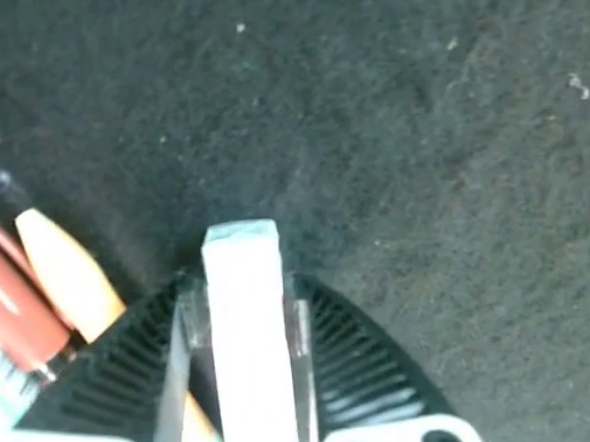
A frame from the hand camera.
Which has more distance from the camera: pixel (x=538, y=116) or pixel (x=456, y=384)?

pixel (x=456, y=384)

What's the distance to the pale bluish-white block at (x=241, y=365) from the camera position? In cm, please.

13

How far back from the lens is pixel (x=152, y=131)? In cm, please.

12

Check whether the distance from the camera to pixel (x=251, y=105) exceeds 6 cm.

yep

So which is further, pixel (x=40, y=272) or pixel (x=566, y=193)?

pixel (x=566, y=193)

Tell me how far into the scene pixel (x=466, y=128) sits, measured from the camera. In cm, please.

13

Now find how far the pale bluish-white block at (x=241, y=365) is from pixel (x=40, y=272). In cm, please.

5

